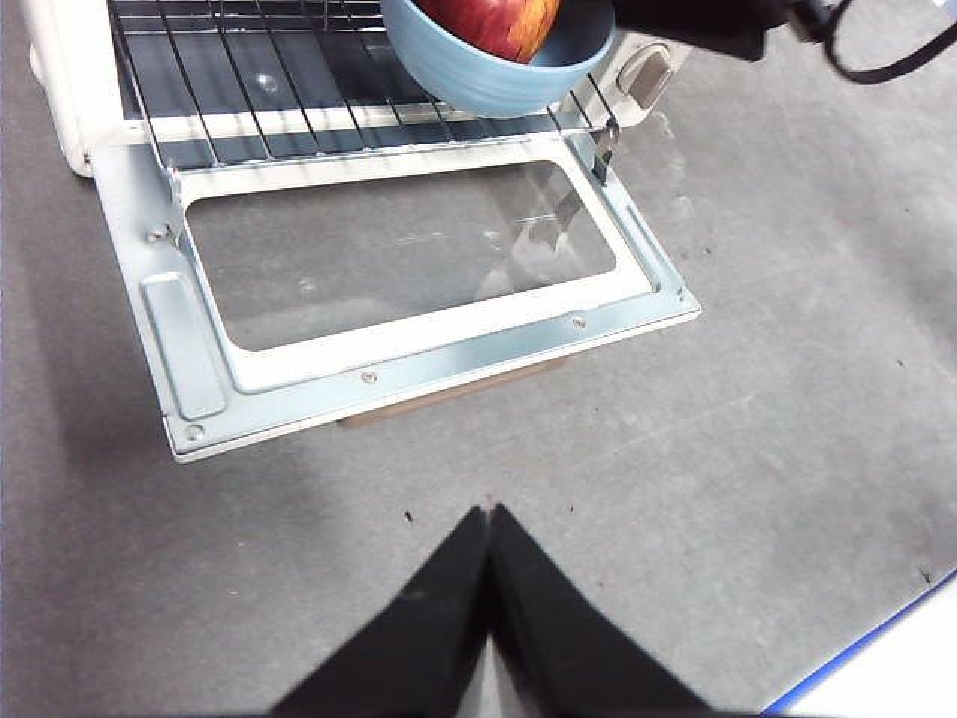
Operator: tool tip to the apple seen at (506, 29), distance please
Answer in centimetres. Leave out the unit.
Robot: 27.8
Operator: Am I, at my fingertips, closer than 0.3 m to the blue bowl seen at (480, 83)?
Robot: yes
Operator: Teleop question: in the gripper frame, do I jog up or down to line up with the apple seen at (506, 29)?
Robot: up
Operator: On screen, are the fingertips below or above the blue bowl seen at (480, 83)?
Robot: below
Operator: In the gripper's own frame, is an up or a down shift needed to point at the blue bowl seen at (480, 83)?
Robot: up
